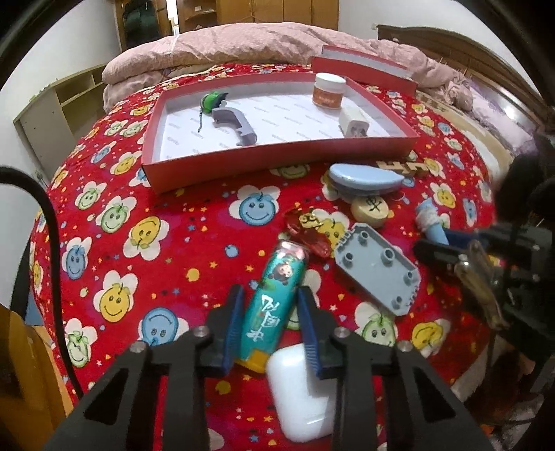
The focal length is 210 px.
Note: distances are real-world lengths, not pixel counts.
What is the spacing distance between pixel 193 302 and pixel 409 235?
17.1cm

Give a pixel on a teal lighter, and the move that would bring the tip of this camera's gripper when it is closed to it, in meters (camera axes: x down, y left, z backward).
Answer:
(274,298), offset (-0.001, -0.003, 0.017)

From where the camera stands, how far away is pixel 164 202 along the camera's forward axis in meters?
0.159

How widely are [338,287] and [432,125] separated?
373 mm

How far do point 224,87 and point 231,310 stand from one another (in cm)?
28.1

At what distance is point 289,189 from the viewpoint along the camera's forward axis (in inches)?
6.52

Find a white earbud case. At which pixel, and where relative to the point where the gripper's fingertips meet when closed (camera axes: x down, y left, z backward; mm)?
[302, 389], offset (36, -16, 50)

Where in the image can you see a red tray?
[277, 153]

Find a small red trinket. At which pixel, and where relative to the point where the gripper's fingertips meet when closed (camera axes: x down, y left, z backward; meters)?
(309, 231), offset (-0.039, -0.026, -0.004)

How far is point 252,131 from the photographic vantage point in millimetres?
177

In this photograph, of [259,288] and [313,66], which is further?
[313,66]

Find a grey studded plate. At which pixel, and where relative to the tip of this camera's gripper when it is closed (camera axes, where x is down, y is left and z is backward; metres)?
[378, 271], offset (-0.012, -0.074, 0.002)

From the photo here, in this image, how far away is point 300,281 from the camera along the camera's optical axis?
4.92 inches

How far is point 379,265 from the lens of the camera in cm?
13.1

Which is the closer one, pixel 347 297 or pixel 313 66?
pixel 347 297

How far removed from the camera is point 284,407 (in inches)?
3.06

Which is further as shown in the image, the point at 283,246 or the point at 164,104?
the point at 164,104

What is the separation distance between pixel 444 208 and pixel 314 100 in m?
0.214

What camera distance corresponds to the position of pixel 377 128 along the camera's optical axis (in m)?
0.227

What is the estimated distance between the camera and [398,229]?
5.97 inches

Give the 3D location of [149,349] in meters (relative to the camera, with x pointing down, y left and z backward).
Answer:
(0.044, 0.047, -0.065)

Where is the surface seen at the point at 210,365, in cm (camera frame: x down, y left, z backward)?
(4.6, 2.1, -6.4)
